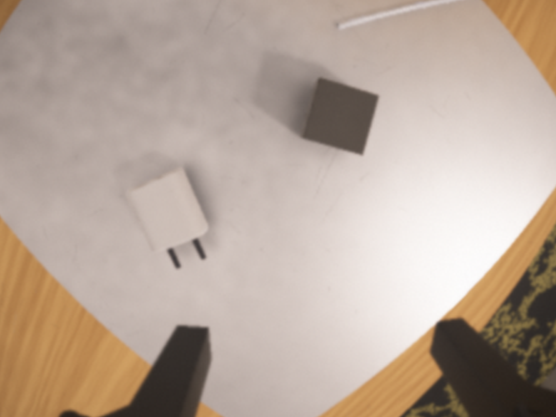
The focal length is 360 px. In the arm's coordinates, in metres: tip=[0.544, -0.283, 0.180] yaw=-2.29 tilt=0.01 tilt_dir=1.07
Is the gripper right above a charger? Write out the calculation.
Charger: at (168, 213)
Spot straight below the gripper: (302, 224)
Offset right in the picture ≈ -0.083 m
Offset up in the picture ≈ 0.011 m
Picture right, in the arm's axes = (cos(yaw), sin(yaw)) = (cos(-2.29), sin(-2.29)) = (-0.659, -0.752)
Picture up, in the arm's axes = (-sin(yaw), cos(yaw)) = (0.752, -0.659)
Move = offset right × picture right + offset up × picture up = -0.083 × (-0.659, -0.752) + 0.011 × (0.752, -0.659) = (0.063, 0.055) m
New position = tip + move = (0.544, -0.283) + (0.063, 0.055) = (0.607, -0.228) m
Distance to move = √(0.063² + 0.055²) = 0.084 m
Lined up (within 0.02 m)? 0.084 ≥ 0.02, so no
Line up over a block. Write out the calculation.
Block: at (339, 116)
Spot straight below the gripper: (302, 224)
Offset right in the picture ≈ 0.016 m
Offset up in the picture ≈ 0.068 m
Picture right, in the arm's axes = (cos(yaw), sin(yaw)) = (cos(-2.29), sin(-2.29)) = (-0.659, -0.752)
Picture up, in the arm's axes = (-sin(yaw), cos(yaw)) = (0.752, -0.659)
Move = offset right × picture right + offset up × picture up = 0.016 × (-0.659, -0.752) + 0.068 × (0.752, -0.659) = (0.041, -0.057) m
New position = tip + move = (0.544, -0.283) + (0.041, -0.057) = (0.585, -0.340) m
Distance to move = √(0.041² + (-0.057)²) = 0.070 m
Already lined up (within 0.02 m)? 0.070 ≥ 0.02, so no
